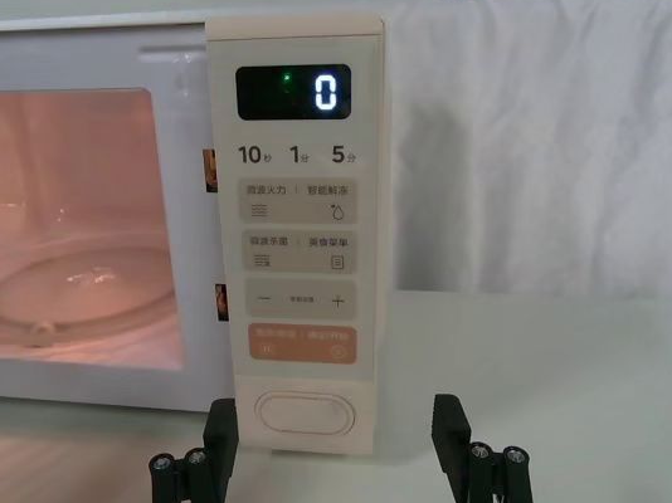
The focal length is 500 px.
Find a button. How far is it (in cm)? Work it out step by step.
Pixel: (285, 413)
Endpoints: (255, 411), (353, 415)
Apparent size = √((353 − 255)² + (415 − 411)²) = 98 px
Physical size ≈ 5.7 cm
Depth = focal length × physical size ÷ apparent size = 500 × 5.7 ÷ 98 = 29.1 cm
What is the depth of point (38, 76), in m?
0.238
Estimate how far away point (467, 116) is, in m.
0.548
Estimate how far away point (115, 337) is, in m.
0.361
